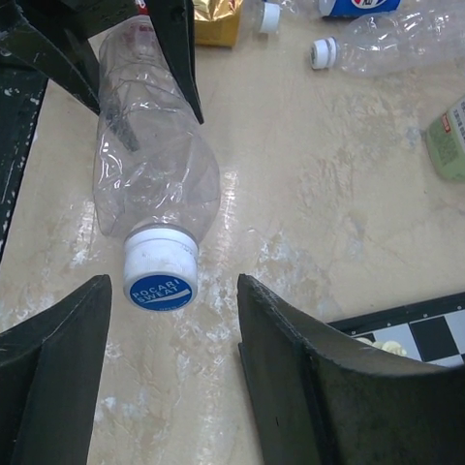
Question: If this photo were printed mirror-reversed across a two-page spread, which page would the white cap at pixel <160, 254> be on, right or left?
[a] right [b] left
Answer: [a]

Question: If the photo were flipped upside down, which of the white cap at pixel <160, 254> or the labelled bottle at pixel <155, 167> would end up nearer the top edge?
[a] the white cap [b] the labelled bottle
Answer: [a]

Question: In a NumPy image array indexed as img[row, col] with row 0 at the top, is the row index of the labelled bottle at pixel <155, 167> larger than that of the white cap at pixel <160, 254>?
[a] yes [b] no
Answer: [b]

